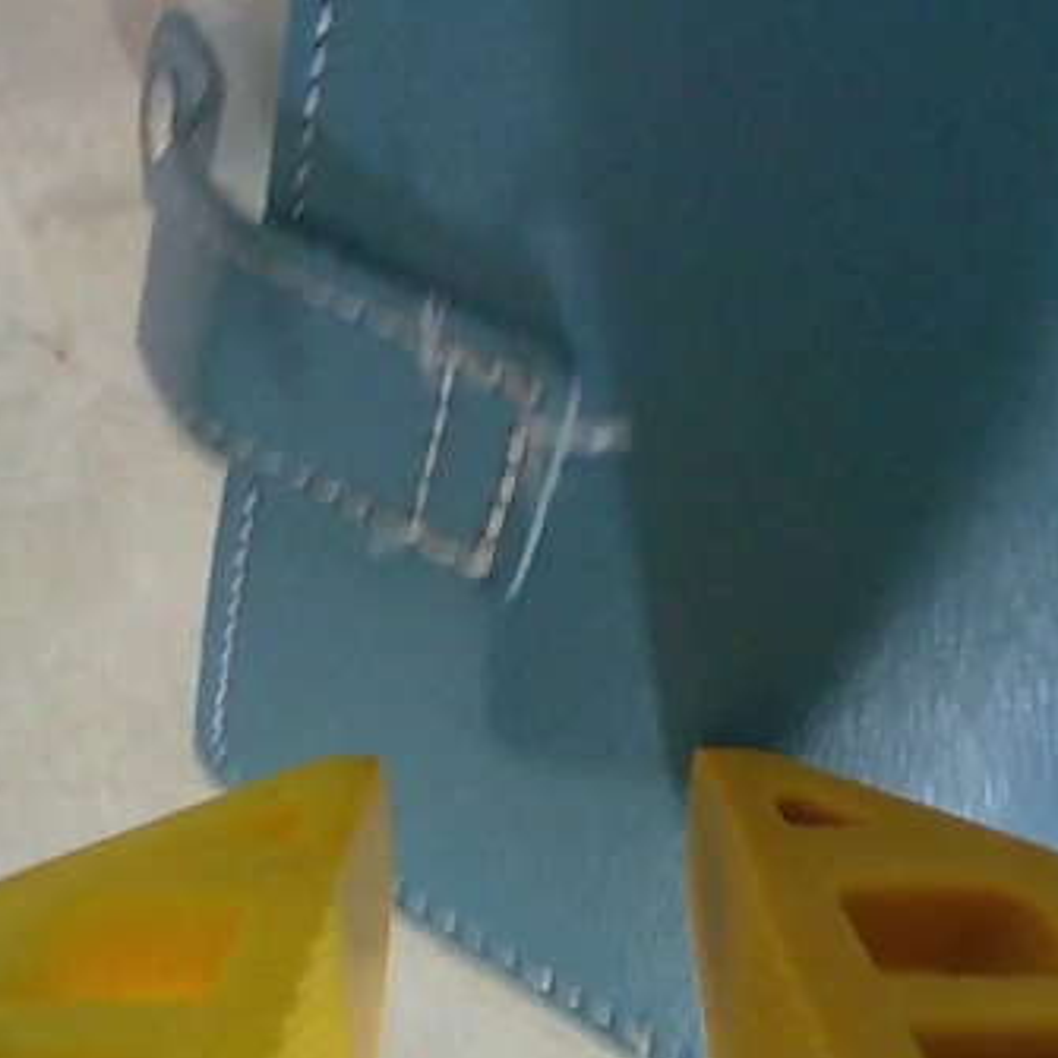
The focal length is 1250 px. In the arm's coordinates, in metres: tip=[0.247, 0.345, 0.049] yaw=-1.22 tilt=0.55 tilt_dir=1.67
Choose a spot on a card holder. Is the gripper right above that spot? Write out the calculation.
Card holder: at (847, 288)
Spot straight below the gripper: (582, 769)
Gap right in the picture ≈ 0.018 m
Gap up in the picture ≈ 0.043 m
Picture right, in the arm's axes = (cos(yaw), sin(yaw)) = (cos(-1.22), sin(-1.22)) = (0.344, -0.939)
Picture up, in the arm's axes = (-sin(yaw), cos(yaw)) = (0.939, 0.344)
Move = gap right × picture right + gap up × picture up = 0.018 × (0.344, -0.939) + 0.043 × (0.939, 0.344) = (0.047, -0.002) m
New position = tip + move = (0.247, 0.345) + (0.047, -0.002) = (0.294, 0.343) m
Distance to move = √(0.047² + (-0.002)²) = 0.047 m
Lined up (within 0.02 m)? 0.047 ≥ 0.02, so no
